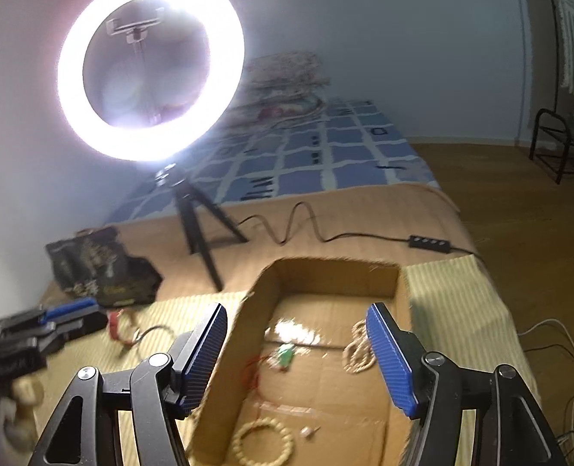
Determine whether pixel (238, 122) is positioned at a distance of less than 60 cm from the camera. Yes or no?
No
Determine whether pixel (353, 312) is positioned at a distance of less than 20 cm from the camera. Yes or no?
No
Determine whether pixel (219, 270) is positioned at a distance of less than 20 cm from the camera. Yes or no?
No
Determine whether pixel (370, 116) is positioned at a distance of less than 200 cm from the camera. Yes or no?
Yes
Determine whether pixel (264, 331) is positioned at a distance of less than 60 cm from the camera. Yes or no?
Yes
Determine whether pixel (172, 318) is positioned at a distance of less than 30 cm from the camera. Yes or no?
No
